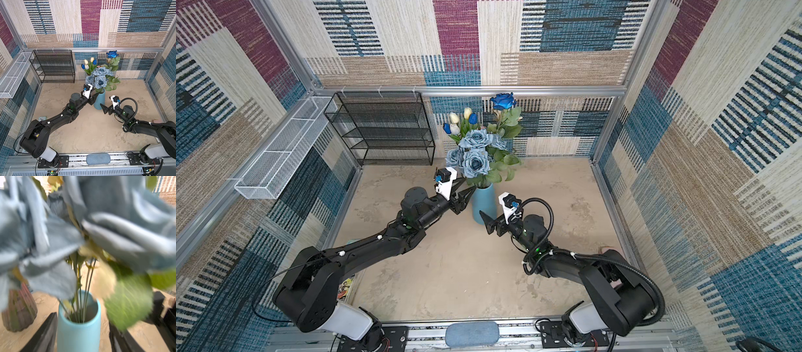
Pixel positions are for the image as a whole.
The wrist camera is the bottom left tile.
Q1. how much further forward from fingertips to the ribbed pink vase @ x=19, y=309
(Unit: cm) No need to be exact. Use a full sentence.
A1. Ignoring sideways offset, the ribbed pink vase @ x=19, y=309 is ahead of the fingertips along the gripper's axis by 15 cm.

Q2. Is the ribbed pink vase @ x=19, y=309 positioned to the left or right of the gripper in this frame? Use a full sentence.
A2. To center on the ribbed pink vase @ x=19, y=309, the arm must translate left.

